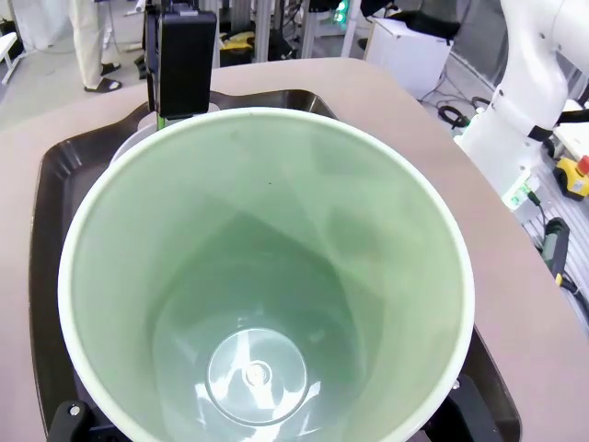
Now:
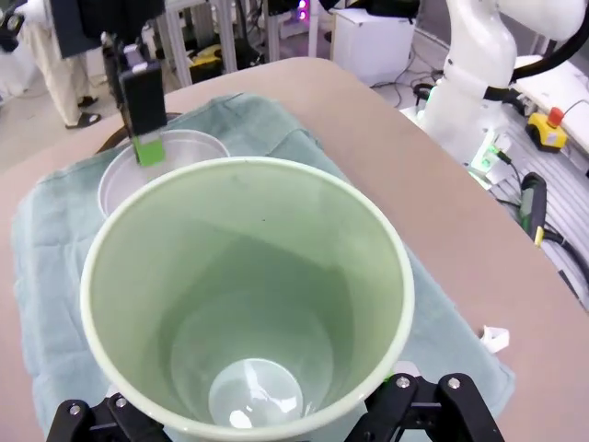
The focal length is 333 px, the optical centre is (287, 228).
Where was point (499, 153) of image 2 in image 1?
[529, 193]
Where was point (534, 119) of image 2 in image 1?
[564, 163]
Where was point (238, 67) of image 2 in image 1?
[269, 58]
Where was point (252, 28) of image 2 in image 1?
[288, 21]
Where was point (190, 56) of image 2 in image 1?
[223, 39]
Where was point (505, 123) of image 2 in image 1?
[538, 164]
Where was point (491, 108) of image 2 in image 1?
[533, 147]
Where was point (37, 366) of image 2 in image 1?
[21, 350]
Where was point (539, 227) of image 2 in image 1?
[559, 274]
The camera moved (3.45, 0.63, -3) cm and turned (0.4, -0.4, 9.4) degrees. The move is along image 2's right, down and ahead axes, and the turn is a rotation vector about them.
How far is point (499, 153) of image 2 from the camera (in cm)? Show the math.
Match in image 1: (529, 193)
Lens distortion: too large to triangulate
Depth by eye ≈ 50.1 cm
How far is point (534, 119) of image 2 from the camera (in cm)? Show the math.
Match in image 1: (564, 163)
Lens distortion: too large to triangulate
Depth by eye ≈ 59.4 cm
